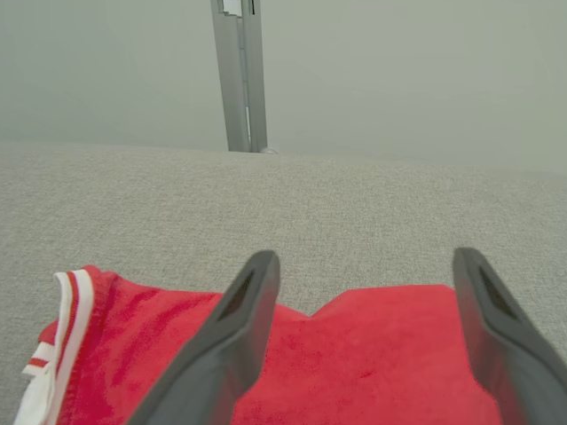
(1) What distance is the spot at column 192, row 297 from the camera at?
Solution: Approximately 23.3 cm.
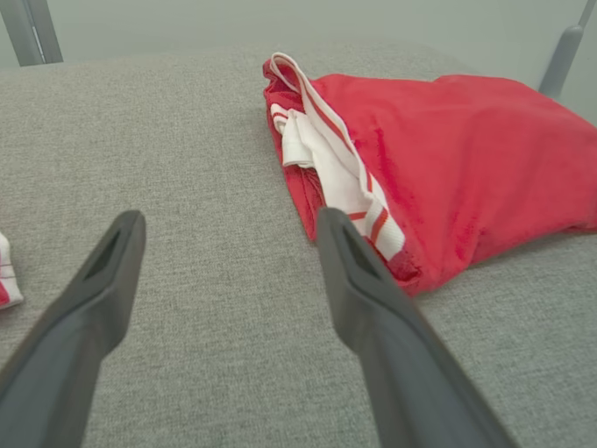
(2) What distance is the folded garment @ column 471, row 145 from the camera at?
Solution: Approximately 25.1 cm.
